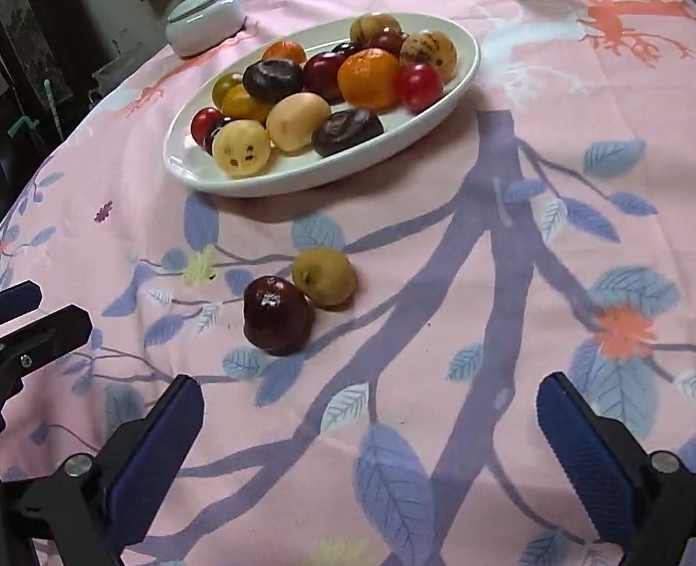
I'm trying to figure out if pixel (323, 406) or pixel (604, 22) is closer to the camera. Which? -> I'd say pixel (323, 406).
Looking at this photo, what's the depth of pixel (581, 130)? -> The camera is 0.202 m from pixel (581, 130).
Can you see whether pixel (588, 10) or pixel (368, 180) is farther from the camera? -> I'd go with pixel (588, 10).
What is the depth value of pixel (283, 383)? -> Looks like 0.175 m.
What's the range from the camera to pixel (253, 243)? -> Close to 0.234 m.
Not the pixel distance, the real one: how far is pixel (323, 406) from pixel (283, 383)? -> My estimate is 0.023 m.
